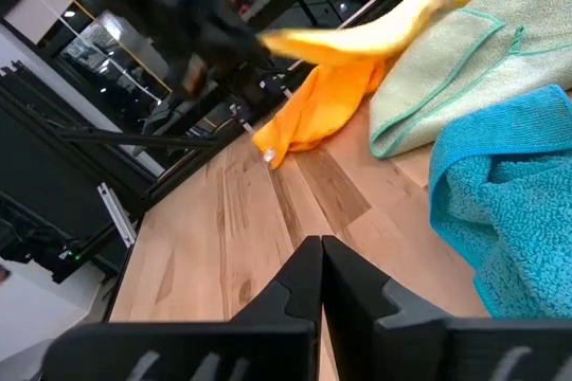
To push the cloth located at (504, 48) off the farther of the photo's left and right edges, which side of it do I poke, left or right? Right.
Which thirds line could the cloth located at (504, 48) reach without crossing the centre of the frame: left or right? Right.
